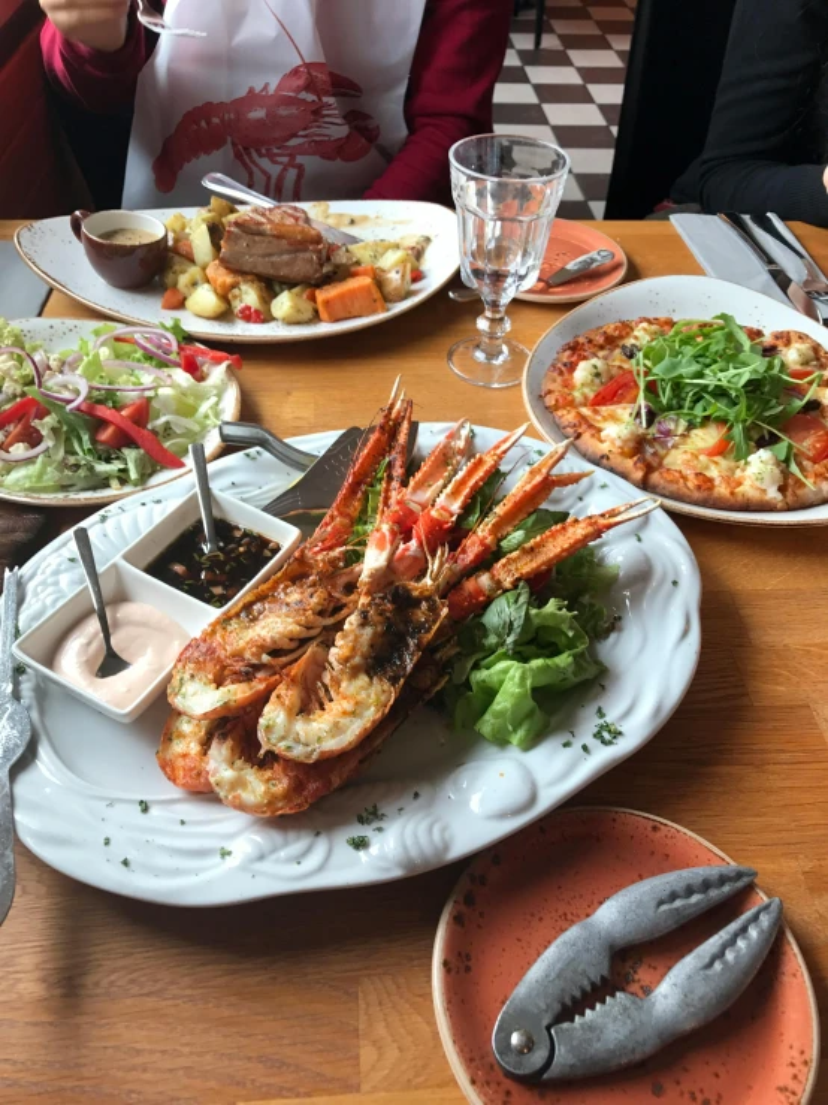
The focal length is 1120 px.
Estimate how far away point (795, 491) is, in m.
0.68
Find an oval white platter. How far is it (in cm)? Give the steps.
Position in the image: (407, 770)
Edge pixels: (18, 806), (694, 651)
Size in the image = √((694 - 18)² + (806 - 651)²) = 694 px
True size ≈ 31.2 cm
Depth = focal length × true size / size in the image = 1120 × 31.2 / 694 = 50.4 cm
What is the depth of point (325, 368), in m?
0.79
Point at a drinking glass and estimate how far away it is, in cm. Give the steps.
Position in the image: (502, 239)
Edge pixels: (484, 386), (511, 135)
Size in the image = √((511 - 484)² + (386 - 135)²) = 252 px
True size ≈ 17.1 cm
Depth = focal length × true size / size in the image = 1120 × 17.1 / 252 = 76.0 cm
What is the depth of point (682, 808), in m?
0.52
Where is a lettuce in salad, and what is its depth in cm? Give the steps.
Position in the image: (528, 645)
Edge pixels: (480, 731), (585, 549)
Size in the image = √((585 - 480)² + (731 - 549)²) = 210 px
True size ≈ 10.2 cm
Depth = focal length × true size / size in the image = 1120 × 10.2 / 210 = 54.4 cm
